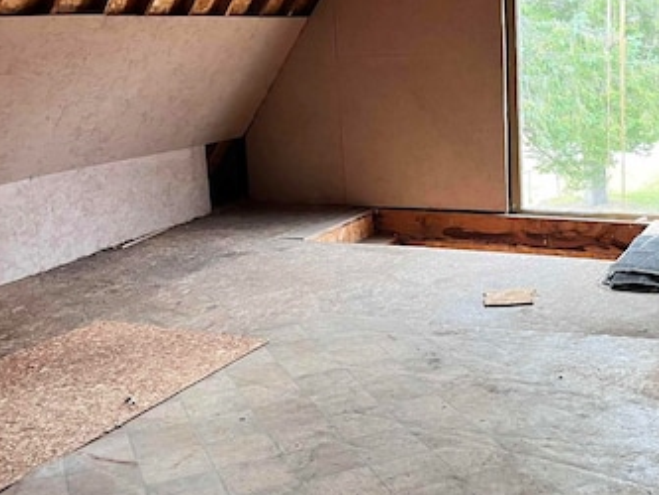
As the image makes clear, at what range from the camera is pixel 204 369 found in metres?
4.36

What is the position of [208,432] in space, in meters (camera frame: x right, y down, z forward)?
(-0.50, 0.77, 3.69)

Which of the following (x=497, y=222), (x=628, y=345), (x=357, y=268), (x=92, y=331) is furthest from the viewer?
(x=497, y=222)

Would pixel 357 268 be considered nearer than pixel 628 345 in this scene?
No

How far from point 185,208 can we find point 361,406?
4.45 meters

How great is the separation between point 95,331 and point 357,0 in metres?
3.93

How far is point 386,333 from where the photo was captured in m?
4.65

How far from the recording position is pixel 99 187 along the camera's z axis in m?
6.93

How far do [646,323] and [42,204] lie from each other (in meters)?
4.41

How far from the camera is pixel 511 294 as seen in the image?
512 centimetres

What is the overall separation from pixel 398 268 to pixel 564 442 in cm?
274

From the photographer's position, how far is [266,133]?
8.32 metres

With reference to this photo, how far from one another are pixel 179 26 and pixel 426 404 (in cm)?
378

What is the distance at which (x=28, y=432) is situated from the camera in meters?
3.85

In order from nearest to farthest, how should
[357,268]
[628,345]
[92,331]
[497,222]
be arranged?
1. [628,345]
2. [92,331]
3. [357,268]
4. [497,222]

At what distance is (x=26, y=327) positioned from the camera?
17.3ft

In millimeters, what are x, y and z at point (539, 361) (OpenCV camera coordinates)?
(1041, 563, 4102)

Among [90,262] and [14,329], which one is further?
[90,262]

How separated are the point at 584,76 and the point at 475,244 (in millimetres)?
1780

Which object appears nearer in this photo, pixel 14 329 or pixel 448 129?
pixel 14 329

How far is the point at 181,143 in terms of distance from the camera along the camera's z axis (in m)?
7.67

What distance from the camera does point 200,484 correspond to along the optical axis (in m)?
3.29

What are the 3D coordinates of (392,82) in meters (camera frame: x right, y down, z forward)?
(0.58, -1.51, 7.51)
